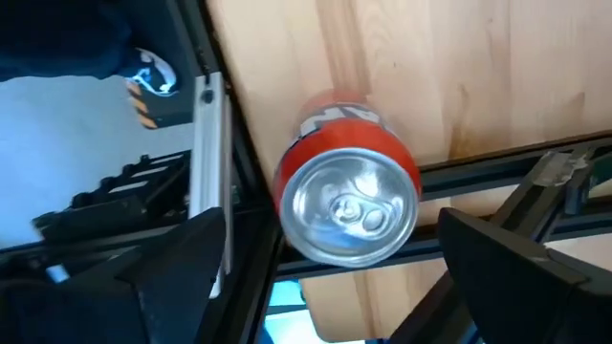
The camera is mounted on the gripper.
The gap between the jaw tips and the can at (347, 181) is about 1.9 cm.
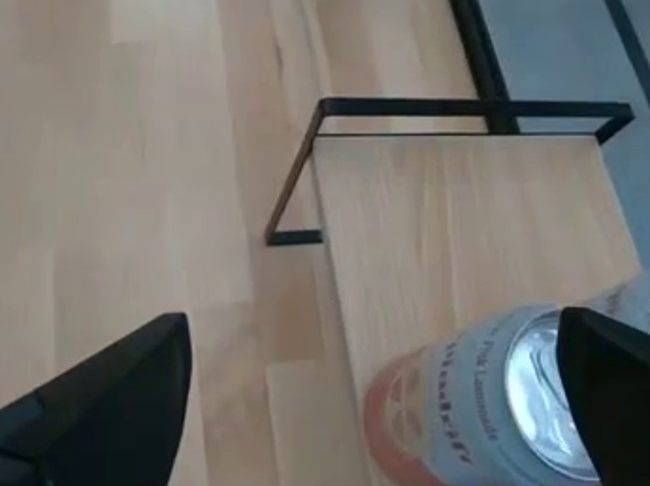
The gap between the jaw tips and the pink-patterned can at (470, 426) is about 11.1 cm.
